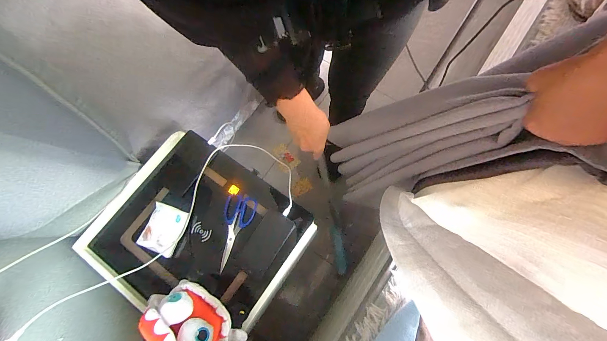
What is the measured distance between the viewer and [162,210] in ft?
2.151

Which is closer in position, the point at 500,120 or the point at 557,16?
the point at 500,120

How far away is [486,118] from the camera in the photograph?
39.7cm

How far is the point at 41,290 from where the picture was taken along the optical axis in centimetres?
53.3

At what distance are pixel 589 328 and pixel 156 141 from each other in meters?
0.882

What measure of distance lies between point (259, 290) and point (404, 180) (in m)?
0.404

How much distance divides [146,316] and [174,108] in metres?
0.641

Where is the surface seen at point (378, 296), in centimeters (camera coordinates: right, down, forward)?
(12.8, 21.6, 47.9)

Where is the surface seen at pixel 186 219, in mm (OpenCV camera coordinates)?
(-283, 119, 671)

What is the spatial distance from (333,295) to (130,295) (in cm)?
63.5

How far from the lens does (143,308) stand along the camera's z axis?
0.609 metres

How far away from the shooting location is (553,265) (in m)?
0.212

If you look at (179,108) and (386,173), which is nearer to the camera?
(386,173)

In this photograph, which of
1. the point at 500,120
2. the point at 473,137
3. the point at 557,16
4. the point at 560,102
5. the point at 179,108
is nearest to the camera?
the point at 560,102

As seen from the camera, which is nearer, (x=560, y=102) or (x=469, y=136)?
(x=560, y=102)

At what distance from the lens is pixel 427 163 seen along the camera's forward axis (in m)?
0.540

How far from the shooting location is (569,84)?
0.931 feet

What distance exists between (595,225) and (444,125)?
0.830ft

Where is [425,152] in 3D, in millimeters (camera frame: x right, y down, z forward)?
(236, -36, 540)

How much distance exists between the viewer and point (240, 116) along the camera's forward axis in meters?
1.108

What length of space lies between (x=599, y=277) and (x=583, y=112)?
0.596ft

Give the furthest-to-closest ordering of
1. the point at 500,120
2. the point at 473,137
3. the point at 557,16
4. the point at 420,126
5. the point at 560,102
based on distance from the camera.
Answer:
the point at 557,16, the point at 420,126, the point at 473,137, the point at 500,120, the point at 560,102

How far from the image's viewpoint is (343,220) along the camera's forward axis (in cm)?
109.6
